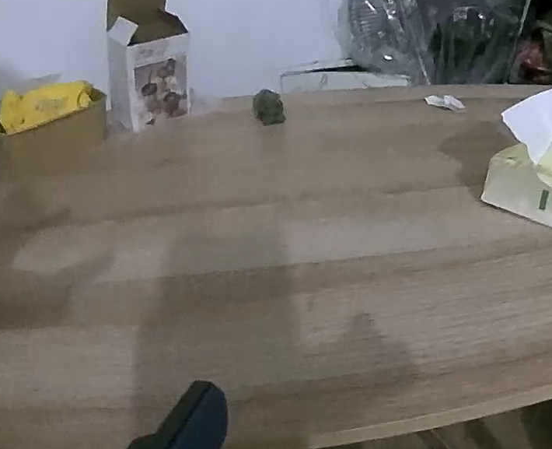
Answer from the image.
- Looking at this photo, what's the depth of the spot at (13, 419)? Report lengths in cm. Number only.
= 28.0
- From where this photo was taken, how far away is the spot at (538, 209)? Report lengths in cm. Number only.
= 38.3
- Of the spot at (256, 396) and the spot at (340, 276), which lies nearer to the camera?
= spot at (256, 396)
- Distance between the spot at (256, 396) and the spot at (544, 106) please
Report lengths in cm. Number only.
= 36.7
